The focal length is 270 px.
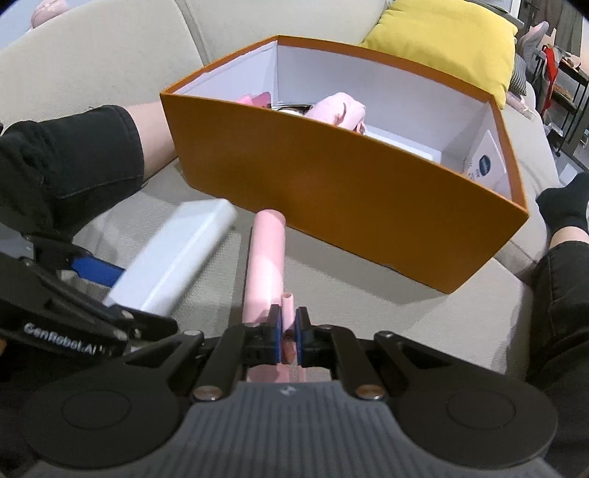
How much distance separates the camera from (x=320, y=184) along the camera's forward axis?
18.7 centimetres

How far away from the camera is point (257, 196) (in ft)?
0.754

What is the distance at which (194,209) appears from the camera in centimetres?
22.2

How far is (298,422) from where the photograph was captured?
0.047m

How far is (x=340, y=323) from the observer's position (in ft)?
0.665

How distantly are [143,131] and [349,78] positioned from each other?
0.821 feet

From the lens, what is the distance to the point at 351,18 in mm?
596

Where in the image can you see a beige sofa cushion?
(368, 324)

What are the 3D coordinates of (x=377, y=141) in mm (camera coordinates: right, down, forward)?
(47, -62, 141)

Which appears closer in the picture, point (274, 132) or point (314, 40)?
point (274, 132)

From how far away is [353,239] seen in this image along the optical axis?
22.0 cm

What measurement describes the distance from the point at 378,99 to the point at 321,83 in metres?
0.076

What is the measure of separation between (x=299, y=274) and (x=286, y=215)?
5.1 centimetres

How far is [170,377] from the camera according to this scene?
0.201 feet

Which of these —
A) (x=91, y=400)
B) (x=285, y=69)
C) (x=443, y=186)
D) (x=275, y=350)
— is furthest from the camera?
(x=285, y=69)

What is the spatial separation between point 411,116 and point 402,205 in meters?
0.198

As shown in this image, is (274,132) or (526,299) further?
(526,299)

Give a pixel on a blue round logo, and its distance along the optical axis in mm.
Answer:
(486, 166), 182 mm

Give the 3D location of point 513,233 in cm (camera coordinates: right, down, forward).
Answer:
(14.0, -1.2, 13.4)
